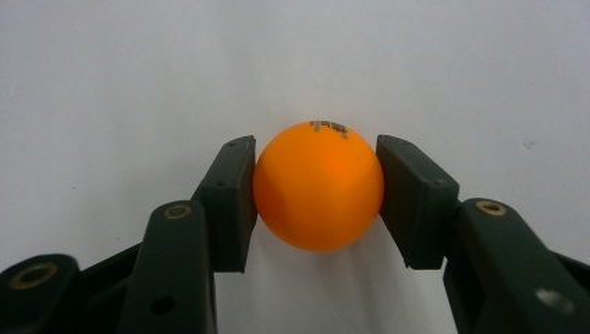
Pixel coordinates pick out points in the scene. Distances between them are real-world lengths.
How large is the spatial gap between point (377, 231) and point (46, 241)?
0.130 m

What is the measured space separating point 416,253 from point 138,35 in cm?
14.0

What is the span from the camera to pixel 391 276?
11.0cm

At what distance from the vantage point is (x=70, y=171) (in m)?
0.124

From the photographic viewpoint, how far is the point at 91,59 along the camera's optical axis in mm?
132

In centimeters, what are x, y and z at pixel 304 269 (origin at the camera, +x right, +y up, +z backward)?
(0.4, -3.8, -11.2)

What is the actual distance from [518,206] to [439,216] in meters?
0.059

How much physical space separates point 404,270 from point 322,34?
10.0 centimetres

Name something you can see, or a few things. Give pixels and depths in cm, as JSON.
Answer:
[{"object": "orange ball", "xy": [317, 187], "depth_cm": 8.5}]

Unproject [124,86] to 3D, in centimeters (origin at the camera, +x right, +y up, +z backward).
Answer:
(-7.3, 3.5, -12.9)

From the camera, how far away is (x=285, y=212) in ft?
0.290

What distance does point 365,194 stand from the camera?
0.289 feet

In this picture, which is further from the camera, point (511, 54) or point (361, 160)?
point (511, 54)

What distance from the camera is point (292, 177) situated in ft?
0.286

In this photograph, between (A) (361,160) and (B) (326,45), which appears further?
(B) (326,45)

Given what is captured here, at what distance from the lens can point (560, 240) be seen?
0.109 m

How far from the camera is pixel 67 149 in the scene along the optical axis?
4.94 inches
